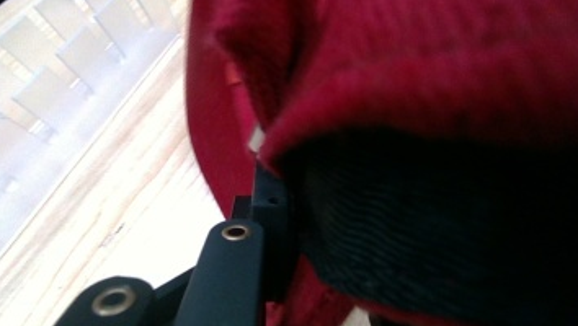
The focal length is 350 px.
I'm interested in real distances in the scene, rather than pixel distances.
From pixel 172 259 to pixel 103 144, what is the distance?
113 mm

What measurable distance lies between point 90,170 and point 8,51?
4.10 inches

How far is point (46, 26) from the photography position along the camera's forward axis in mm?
257

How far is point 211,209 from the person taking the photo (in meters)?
0.215

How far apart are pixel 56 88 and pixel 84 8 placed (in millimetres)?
102

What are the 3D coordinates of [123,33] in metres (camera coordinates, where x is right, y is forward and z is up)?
(-0.123, 0.253, 0.097)

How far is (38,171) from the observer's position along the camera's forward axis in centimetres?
22.1

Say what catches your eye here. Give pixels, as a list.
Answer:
- cloth [426,124]

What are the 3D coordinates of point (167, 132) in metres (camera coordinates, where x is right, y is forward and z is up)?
(-0.089, 0.252, 0.022)

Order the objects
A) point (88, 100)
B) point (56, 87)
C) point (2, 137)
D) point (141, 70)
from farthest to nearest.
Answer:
point (141, 70), point (88, 100), point (56, 87), point (2, 137)

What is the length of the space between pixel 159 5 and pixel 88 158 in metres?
0.134

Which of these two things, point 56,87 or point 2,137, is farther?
point 56,87

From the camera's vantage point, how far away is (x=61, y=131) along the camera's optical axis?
22.8 centimetres

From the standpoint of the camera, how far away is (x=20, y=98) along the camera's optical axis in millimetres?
199

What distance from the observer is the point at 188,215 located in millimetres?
215

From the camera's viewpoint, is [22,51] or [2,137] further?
[22,51]

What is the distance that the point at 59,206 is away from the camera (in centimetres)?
23.0

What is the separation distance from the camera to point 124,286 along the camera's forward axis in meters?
0.059
